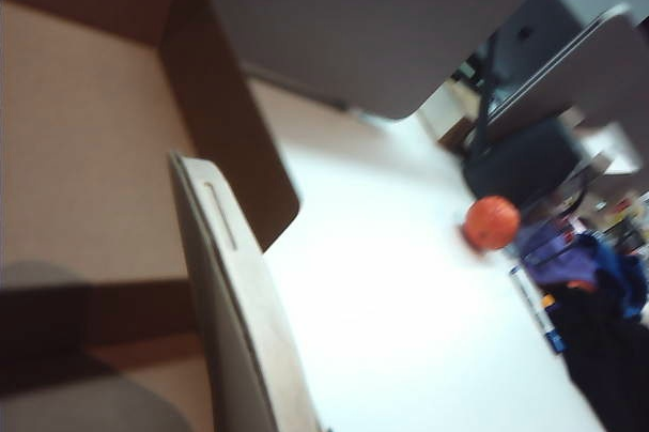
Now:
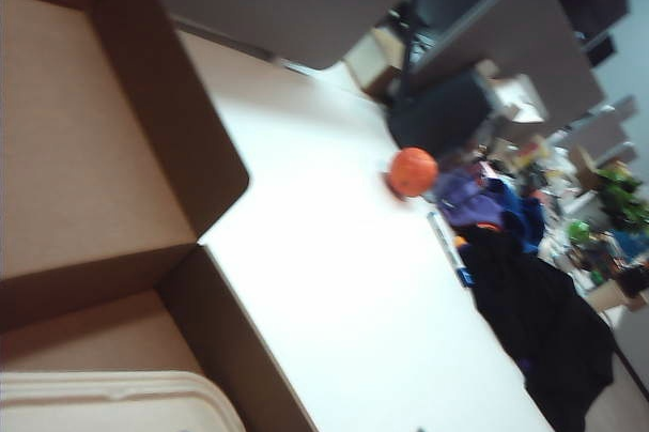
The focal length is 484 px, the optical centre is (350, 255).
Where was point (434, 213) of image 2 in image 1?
[517, 269]
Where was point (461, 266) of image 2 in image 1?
[550, 330]
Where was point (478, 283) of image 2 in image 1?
[571, 351]
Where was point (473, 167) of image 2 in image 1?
[560, 221]
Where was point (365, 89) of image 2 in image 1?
[440, 141]
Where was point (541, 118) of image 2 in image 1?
[636, 167]
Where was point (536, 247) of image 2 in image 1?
[638, 311]
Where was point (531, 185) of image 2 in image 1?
[626, 245]
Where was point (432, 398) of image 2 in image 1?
out of view
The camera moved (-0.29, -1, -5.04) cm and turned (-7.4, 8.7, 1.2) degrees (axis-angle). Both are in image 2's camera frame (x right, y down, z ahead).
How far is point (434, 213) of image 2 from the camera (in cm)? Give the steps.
Match in image 1: (517, 269)
Lens distortion: small
Without the rotation = (517, 269) rotated by (7.4, -8.7, -1.2) degrees = (438, 204)
Parallax in y = 204 − 213 = -9 px, too small to triangulate
Estimated depth ≈ 86.9 cm
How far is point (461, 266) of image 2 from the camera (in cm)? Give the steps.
Match in image 1: (550, 330)
Lens distortion: small
Without the rotation = (550, 330) rotated by (7.4, -8.7, -1.2) degrees = (468, 262)
Parallax in x = 468 − 461 = 7 px, too small to triangulate
Estimated depth ≈ 81.8 cm
